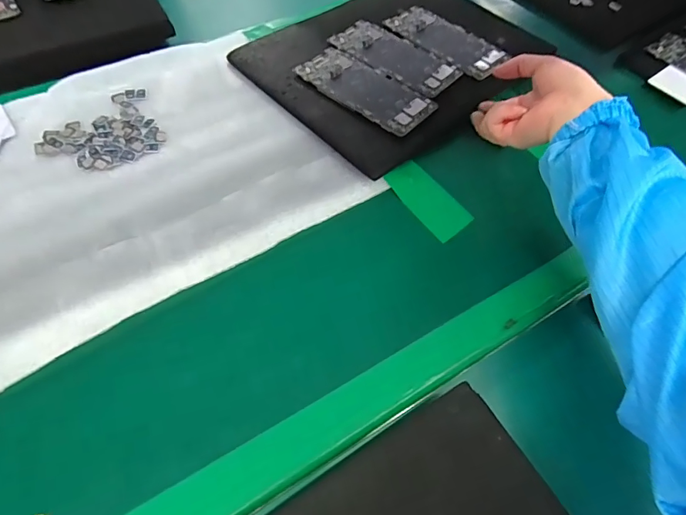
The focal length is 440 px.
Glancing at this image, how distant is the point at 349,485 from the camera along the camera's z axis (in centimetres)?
30.0

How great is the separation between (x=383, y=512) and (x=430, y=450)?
5.1cm

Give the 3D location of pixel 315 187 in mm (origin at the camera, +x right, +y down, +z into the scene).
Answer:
(-28, -69, 434)

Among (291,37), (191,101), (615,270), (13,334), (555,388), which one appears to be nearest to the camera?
(615,270)

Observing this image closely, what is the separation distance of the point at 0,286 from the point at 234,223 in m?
0.190

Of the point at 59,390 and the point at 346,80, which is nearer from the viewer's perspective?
the point at 59,390

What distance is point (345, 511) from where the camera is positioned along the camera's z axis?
0.953 ft

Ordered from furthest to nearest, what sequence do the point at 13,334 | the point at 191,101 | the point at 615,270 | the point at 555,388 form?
the point at 191,101, the point at 555,388, the point at 13,334, the point at 615,270

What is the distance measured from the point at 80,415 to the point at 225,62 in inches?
15.89

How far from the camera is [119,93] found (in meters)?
0.480

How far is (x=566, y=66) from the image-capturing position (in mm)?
384

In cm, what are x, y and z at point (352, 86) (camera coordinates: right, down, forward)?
(1.0, -19.1, 49.1)

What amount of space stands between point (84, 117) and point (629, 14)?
2.462 ft

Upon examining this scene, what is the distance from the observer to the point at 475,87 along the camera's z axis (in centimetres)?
51.0

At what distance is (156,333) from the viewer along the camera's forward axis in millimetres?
345

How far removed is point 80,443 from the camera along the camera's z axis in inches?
12.06

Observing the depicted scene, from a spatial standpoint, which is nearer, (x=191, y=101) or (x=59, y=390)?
(x=59, y=390)

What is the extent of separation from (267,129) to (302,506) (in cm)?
35.5

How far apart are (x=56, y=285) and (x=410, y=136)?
13.98 inches

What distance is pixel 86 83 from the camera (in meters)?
0.483

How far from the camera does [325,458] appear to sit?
1.014 ft

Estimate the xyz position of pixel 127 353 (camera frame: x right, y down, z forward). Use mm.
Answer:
(-165, 73, 335)
